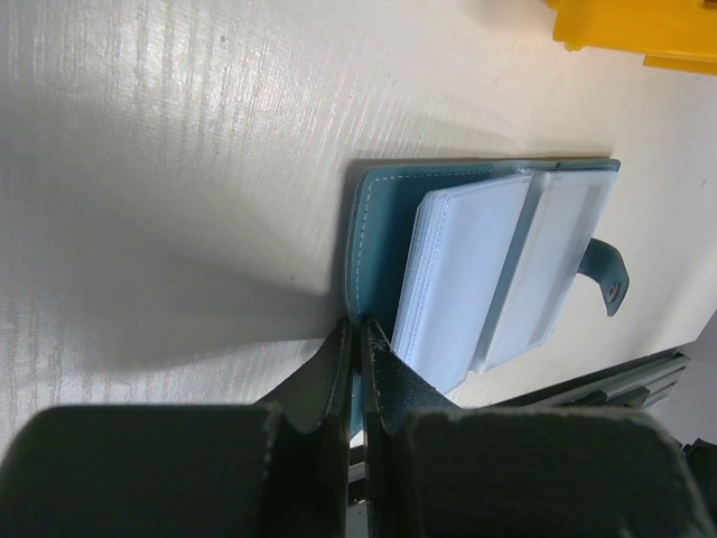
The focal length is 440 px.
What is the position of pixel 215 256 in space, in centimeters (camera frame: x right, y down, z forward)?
(-3.6, -0.5, 10.9)

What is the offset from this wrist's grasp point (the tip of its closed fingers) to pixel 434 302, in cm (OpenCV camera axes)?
(2.6, -0.8, -0.1)

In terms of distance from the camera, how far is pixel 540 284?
20.2 centimetres

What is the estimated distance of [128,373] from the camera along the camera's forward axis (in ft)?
0.36

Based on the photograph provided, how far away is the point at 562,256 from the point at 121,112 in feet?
0.61

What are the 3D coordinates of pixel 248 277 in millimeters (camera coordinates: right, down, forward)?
(-31, 0, 118)

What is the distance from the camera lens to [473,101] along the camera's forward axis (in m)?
0.14

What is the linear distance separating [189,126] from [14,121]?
0.097ft

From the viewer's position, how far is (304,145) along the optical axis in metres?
0.11

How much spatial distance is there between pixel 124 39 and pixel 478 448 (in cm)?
8.8

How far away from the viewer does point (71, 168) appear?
0.271 ft

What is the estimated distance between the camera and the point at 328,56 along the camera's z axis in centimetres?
10.2

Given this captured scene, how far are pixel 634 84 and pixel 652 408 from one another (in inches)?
24.54

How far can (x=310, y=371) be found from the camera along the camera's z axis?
9.5 cm

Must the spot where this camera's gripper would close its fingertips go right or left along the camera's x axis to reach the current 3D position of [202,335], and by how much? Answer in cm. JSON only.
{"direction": "left", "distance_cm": 4.1}

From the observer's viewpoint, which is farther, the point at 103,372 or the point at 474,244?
the point at 474,244

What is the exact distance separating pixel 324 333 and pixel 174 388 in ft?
0.16

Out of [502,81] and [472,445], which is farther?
[502,81]

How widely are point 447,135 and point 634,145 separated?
134mm

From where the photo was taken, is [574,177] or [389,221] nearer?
[389,221]

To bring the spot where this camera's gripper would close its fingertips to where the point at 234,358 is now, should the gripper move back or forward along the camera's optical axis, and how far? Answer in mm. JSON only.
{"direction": "back", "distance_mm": 22}

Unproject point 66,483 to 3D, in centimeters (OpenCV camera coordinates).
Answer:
(-2.0, 1.4, 3.0)

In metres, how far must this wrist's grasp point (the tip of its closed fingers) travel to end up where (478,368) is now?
0.08

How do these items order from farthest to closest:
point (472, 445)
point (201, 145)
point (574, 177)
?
1. point (574, 177)
2. point (201, 145)
3. point (472, 445)

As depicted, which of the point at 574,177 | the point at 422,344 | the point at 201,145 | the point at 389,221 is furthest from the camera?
the point at 574,177

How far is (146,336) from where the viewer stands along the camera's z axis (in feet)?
0.35

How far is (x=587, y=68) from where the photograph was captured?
16.3 centimetres
